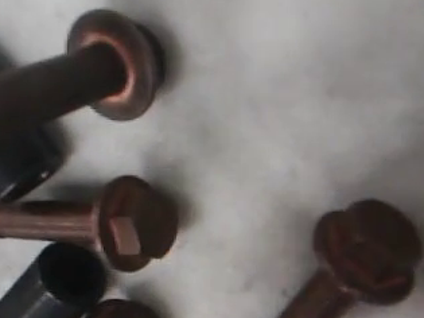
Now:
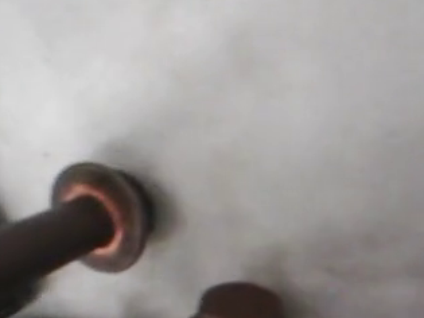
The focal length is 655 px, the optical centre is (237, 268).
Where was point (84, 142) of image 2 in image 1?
out of view
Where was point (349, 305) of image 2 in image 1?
[349, 127]
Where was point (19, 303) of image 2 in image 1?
[48, 164]
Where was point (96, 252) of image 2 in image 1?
[111, 99]
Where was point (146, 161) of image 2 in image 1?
[151, 7]
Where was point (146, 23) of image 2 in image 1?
out of view
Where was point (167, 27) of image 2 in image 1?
out of view
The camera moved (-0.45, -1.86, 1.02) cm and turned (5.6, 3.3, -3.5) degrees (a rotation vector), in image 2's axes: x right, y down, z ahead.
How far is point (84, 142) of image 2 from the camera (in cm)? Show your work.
Match in image 1: out of view, so can't triangulate
Estimated depth ≈ 12.1 cm
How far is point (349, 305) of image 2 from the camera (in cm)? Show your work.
Match in image 1: (349, 127)
Lens distortion: small
With the camera's turn undone = (349, 127) rotated by (-5.6, -3.3, 3.5) degrees = (315, 199)
Shift in y = 199 − 305 = -106 px
Pixels from centre = 199 − 268 = -69 px
Depth = (focal length × move down − pixels from centre × move ahead) ÷ shift = (655 × (-1.86) − (-69) × 1.02) ÷ (-106) = (-1218.3 − (-70.38)) ÷ (-106) = -1147.92 ÷ (-106) = 10.8 cm
